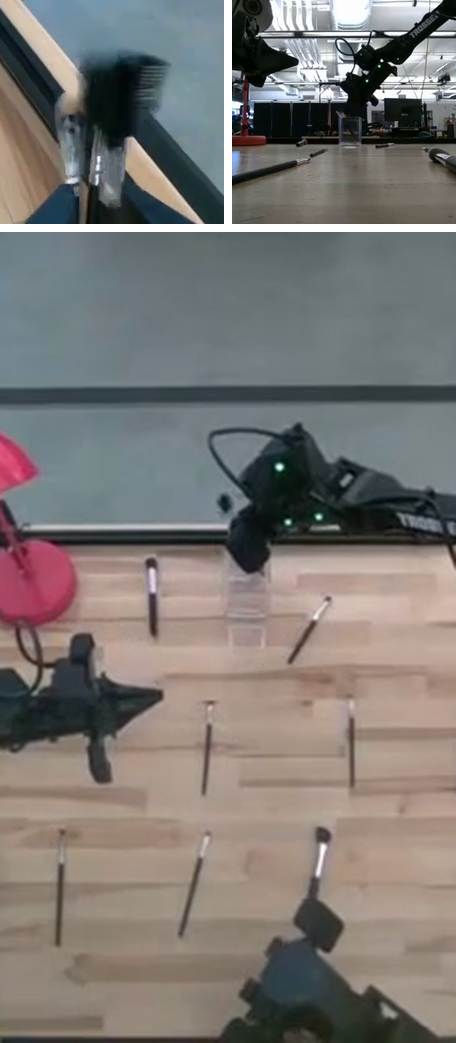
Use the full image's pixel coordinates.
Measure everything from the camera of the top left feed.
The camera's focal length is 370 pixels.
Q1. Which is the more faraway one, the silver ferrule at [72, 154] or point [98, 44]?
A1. Point [98, 44].

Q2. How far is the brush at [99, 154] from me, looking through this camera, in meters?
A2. 0.100 meters.

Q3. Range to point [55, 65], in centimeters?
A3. 24.5 centimeters.

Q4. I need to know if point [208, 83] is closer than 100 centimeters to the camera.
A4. No.

